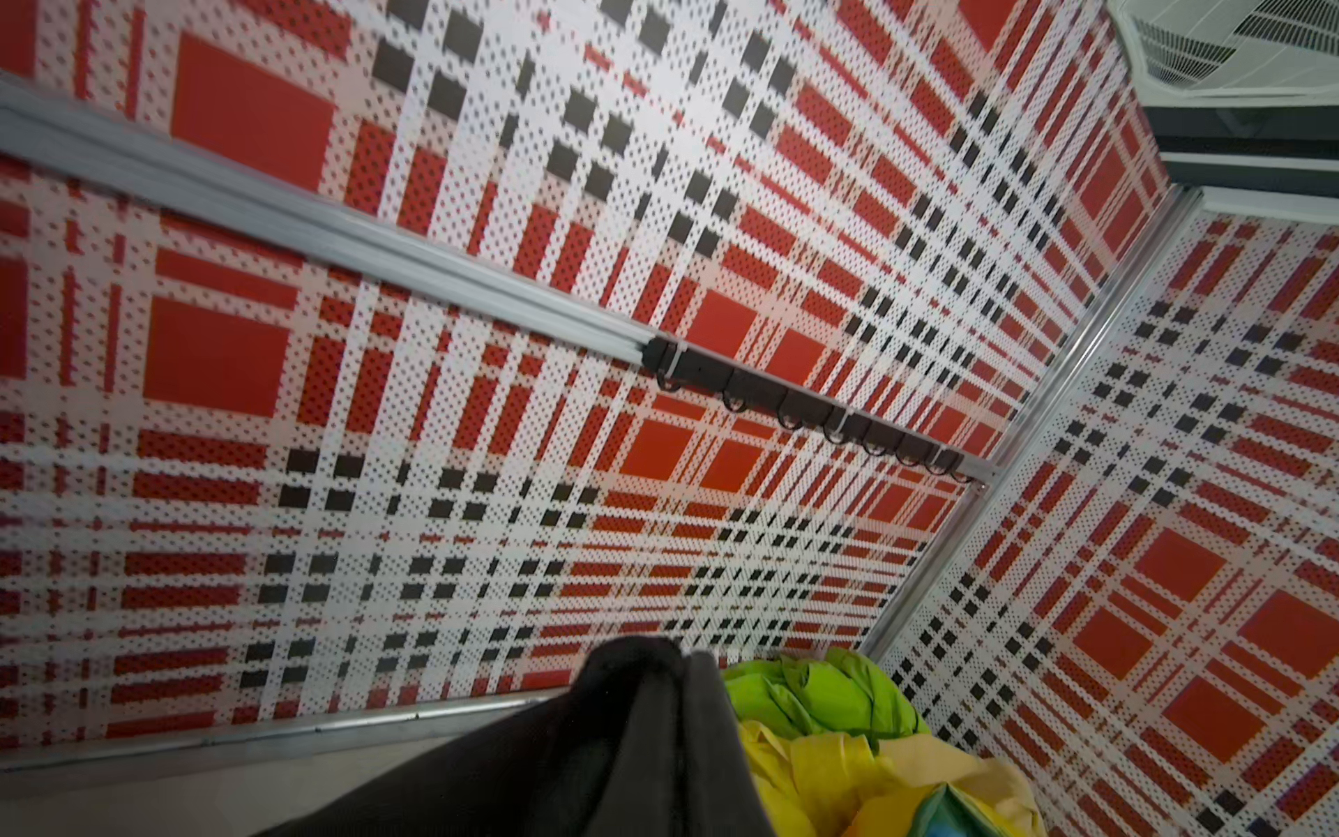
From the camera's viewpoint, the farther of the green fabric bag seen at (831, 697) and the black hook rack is the green fabric bag.
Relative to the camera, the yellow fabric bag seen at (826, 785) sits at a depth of 533 millimetres.
